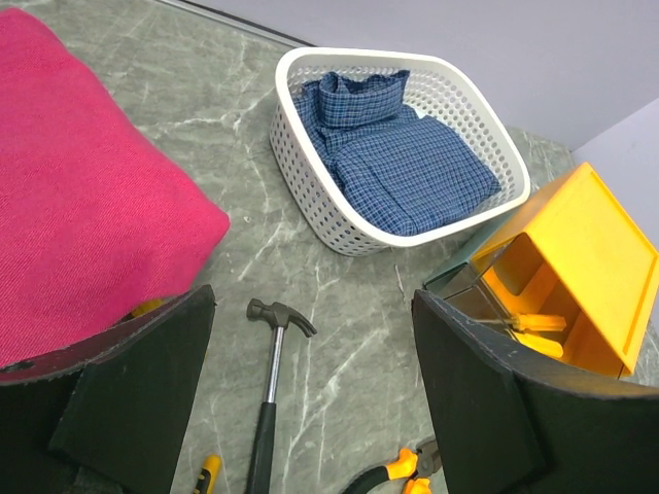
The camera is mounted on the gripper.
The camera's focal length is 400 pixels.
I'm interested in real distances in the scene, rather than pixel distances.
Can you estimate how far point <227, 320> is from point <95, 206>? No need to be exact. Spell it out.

Fourteen centimetres.

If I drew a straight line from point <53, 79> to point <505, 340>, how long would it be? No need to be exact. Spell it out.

Thirty-seven centimetres.

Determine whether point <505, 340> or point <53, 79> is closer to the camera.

Point <505, 340>.

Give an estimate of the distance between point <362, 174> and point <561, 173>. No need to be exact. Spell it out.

Fifty-nine centimetres.

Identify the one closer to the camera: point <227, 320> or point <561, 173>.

Point <227, 320>.

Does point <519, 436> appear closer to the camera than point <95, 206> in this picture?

Yes.

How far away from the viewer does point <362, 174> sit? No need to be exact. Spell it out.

Forty-four centimetres.

